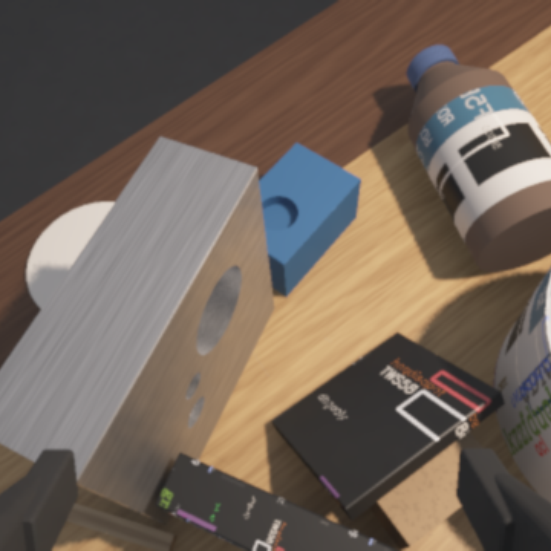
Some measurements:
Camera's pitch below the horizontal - 62 deg
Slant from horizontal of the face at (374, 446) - 38 deg
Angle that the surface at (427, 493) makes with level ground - 0 deg
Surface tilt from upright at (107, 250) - 90 deg
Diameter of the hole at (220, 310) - 4.0 centimetres
